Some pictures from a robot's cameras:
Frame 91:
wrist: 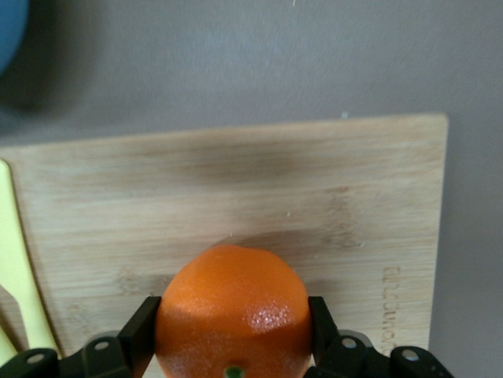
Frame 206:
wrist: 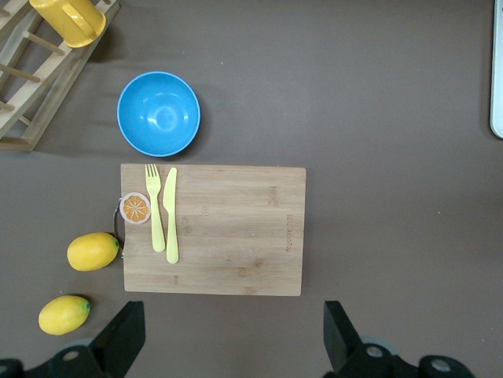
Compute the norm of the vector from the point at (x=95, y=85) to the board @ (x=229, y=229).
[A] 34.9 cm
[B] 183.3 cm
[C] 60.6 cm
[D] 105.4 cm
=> A
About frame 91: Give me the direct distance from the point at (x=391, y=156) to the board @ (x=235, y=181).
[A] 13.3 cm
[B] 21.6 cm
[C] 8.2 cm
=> C
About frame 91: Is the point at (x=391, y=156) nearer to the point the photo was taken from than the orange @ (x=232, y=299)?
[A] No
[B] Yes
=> A
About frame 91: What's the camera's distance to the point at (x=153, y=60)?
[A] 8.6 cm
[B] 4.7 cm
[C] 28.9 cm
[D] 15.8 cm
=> D
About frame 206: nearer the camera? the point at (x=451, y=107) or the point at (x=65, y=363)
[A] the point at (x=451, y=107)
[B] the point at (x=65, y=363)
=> B
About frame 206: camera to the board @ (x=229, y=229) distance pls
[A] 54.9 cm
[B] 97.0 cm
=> A
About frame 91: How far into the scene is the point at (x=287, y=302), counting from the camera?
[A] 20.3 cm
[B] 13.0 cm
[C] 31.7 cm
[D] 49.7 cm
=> B
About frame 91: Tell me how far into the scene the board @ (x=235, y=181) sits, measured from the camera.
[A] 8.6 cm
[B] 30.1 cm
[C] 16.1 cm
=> C
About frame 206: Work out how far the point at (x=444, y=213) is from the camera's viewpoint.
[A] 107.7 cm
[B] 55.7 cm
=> B
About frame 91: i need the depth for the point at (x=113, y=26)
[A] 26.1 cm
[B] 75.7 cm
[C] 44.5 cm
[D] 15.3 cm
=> D
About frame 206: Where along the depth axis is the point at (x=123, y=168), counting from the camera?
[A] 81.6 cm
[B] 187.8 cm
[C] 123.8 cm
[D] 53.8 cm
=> D
